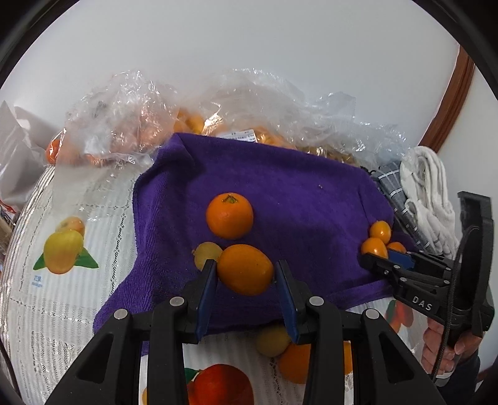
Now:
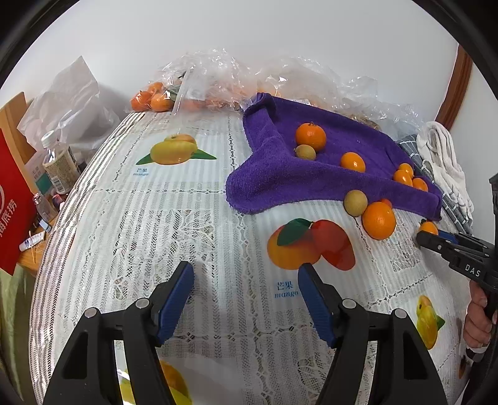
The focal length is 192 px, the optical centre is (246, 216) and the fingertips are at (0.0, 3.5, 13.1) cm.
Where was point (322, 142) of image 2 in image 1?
[246, 222]
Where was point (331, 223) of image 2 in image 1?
[229, 368]
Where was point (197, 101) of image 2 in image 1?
[100, 156]
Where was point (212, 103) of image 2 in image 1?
[116, 158]
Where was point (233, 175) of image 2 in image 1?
[102, 310]
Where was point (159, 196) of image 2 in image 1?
[50, 321]
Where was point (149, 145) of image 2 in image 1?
[45, 237]
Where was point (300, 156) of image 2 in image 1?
[196, 267]
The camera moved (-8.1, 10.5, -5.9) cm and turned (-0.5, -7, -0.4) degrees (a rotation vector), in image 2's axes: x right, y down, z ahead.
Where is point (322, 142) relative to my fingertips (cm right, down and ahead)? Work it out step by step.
Same point in image 1: (246, 222)
Lens distortion: too large to triangulate
Estimated depth ≈ 22.3 cm
Right of the camera ≈ 10.0 cm
Down from the camera ≈ -9.6 cm
From the fingertips = (right, down, depth) - fingertips = (10.0, -9.6, 22.3) - (0.0, 3.5, 13.1) = (10.0, -13.1, 9.2) cm
Between the fingers? no
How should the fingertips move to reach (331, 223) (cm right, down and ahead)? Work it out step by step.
Same point in image 1: (229, 368)
Lens distortion: too large to triangulate
Estimated depth ≈ 16.8 cm
Right of the camera ≈ 8.1 cm
Down from the camera ≈ 0.7 cm
From the fingertips = (right, down, depth) - fingertips = (8.1, 0.7, 16.8) - (0.0, 3.5, 13.1) = (8.1, -2.8, 3.7) cm
Between the fingers? no
